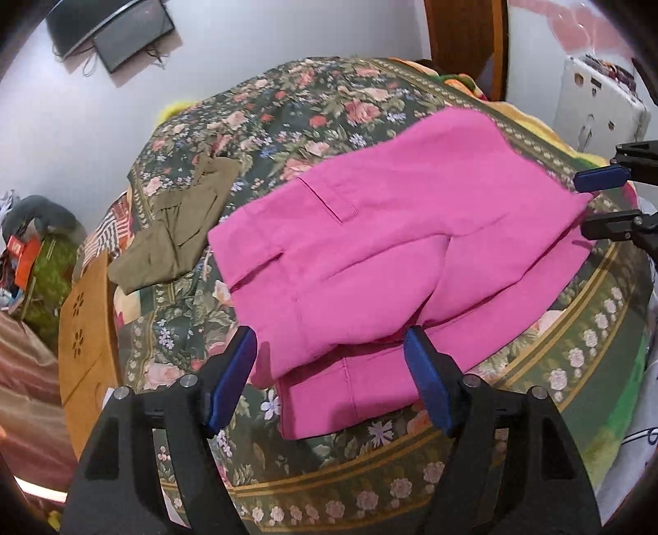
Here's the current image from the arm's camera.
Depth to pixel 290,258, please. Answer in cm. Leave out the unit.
17.0

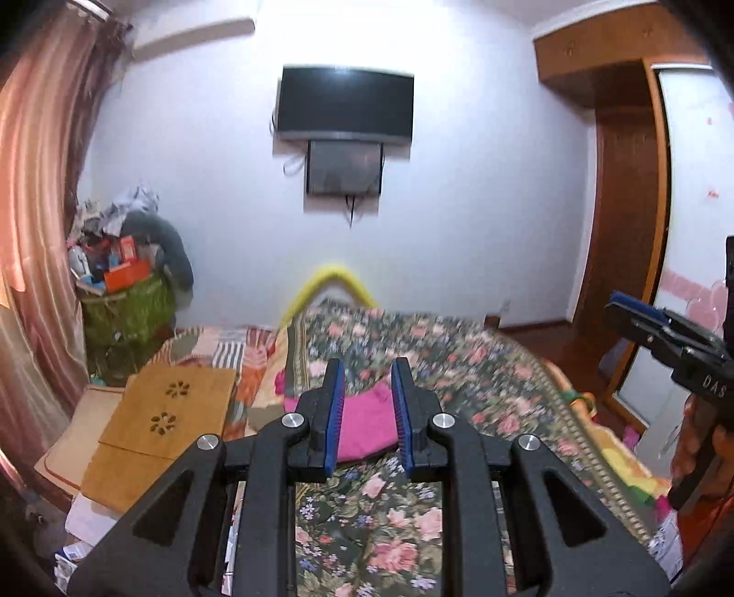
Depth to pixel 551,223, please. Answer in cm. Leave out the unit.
182.7

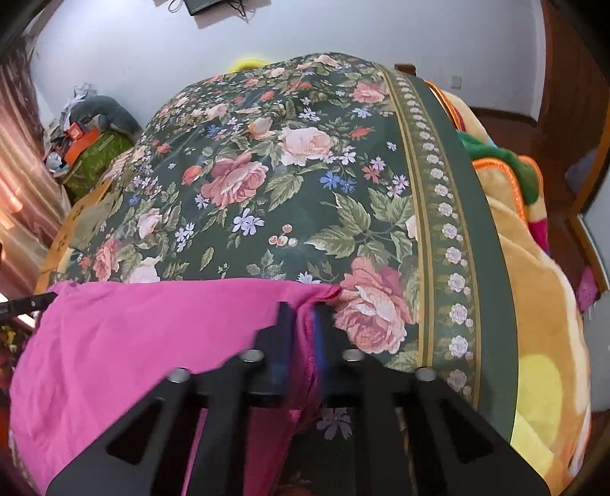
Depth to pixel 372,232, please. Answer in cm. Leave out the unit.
14.7

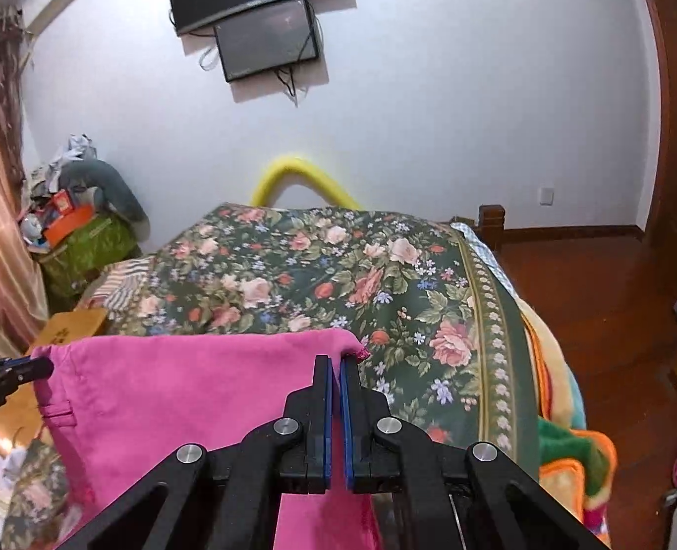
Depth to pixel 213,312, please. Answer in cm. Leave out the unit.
50.5

